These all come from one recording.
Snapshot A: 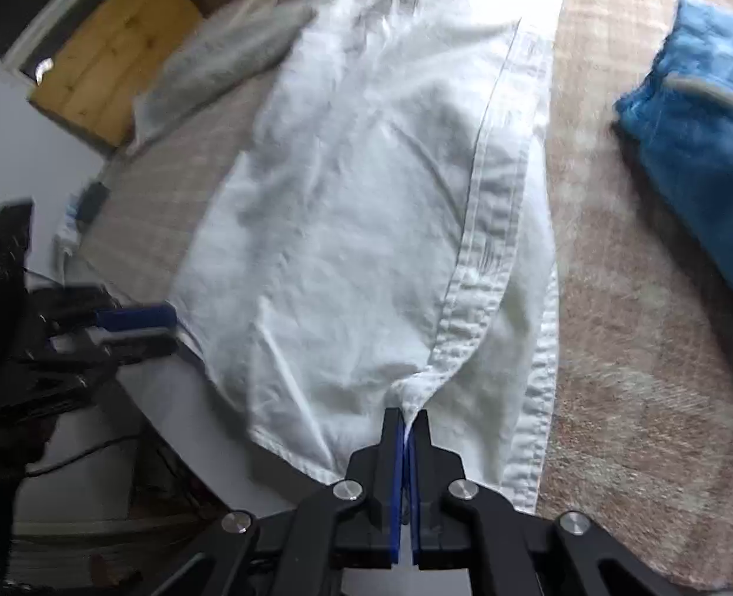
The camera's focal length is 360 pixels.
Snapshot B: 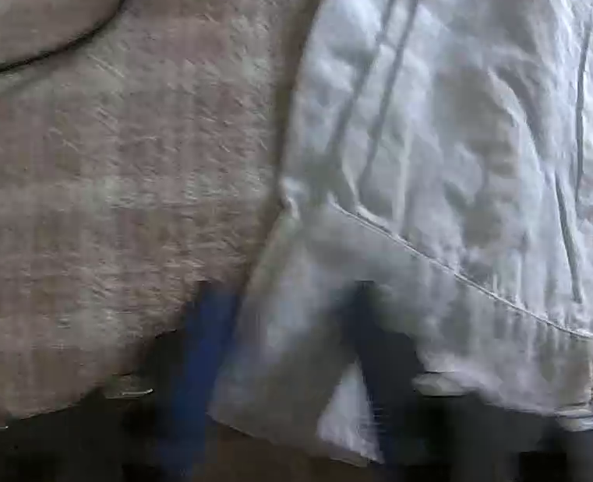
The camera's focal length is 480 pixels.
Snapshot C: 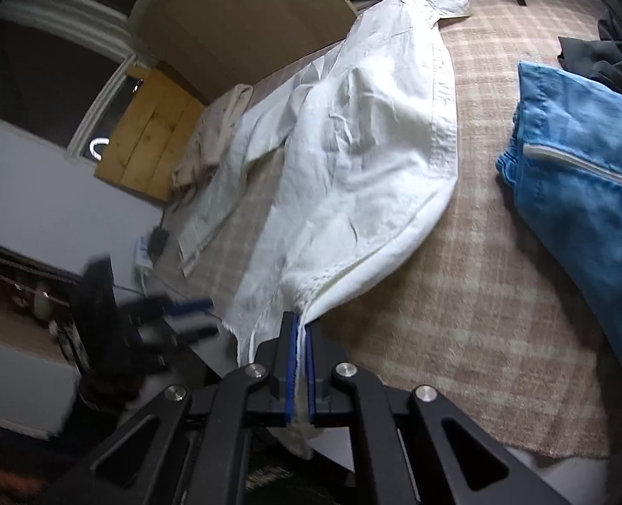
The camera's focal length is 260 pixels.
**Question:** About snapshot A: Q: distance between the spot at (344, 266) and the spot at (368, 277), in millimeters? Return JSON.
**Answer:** {"estimate_mm": 14}

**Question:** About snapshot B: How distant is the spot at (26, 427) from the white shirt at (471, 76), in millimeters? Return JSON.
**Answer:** {"estimate_mm": 163}

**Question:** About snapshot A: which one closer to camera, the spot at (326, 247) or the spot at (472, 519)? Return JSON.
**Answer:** {"estimate": "spot at (472, 519)"}

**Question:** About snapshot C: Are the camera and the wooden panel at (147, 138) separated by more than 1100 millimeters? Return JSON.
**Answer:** {"estimate": false}

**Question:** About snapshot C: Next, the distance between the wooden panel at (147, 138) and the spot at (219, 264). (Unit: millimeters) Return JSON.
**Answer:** {"estimate_mm": 552}

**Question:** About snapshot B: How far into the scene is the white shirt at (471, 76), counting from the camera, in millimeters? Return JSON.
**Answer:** {"estimate_mm": 153}

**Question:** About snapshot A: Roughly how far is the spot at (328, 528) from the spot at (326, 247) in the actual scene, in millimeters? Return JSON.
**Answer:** {"estimate_mm": 130}

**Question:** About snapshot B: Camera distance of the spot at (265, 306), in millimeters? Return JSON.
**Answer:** {"estimate_mm": 129}

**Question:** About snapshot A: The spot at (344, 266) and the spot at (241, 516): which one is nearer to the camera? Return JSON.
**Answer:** {"estimate": "spot at (241, 516)"}

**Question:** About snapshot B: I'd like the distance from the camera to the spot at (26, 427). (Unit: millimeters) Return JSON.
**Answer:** {"estimate_mm": 72}

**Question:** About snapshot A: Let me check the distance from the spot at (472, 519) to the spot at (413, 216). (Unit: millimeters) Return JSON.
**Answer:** {"estimate_mm": 123}

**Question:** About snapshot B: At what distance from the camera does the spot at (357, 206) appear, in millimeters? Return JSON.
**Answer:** {"estimate_mm": 138}

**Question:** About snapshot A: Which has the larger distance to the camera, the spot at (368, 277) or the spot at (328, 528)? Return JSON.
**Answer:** {"estimate": "spot at (368, 277)"}

